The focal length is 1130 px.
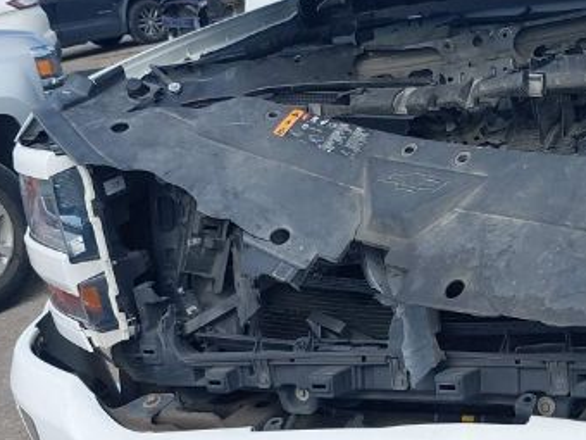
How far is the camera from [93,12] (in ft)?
53.3

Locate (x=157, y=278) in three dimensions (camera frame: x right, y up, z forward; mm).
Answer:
(-322, -141, 2791)

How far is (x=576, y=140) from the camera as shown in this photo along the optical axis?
8.49 feet

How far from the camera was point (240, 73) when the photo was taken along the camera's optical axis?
325 centimetres

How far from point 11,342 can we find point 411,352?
352 centimetres

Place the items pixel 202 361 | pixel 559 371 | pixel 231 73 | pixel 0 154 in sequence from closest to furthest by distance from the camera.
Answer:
pixel 559 371 < pixel 202 361 < pixel 231 73 < pixel 0 154

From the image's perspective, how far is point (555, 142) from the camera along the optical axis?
8.64 feet

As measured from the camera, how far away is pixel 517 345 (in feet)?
7.36

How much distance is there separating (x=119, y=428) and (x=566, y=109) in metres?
1.26

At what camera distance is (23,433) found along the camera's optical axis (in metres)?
4.36

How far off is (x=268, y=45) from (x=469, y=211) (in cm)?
157

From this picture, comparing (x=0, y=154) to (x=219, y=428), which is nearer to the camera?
(x=219, y=428)

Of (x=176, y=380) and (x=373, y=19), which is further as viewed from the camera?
(x=373, y=19)

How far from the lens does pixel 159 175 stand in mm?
2512

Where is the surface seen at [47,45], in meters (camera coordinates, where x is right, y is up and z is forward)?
(-1.36, 0.98, 6.58)

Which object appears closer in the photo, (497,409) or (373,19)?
(497,409)

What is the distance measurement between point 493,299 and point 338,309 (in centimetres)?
54

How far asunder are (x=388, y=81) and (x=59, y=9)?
43.8 feet

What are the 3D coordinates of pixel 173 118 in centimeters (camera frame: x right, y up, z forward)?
(-27, 24, 268)

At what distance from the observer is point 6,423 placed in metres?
4.49

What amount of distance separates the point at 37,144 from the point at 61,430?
0.69m

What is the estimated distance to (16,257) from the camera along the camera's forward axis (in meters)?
5.88

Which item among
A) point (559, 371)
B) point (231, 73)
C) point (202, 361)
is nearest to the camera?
point (559, 371)
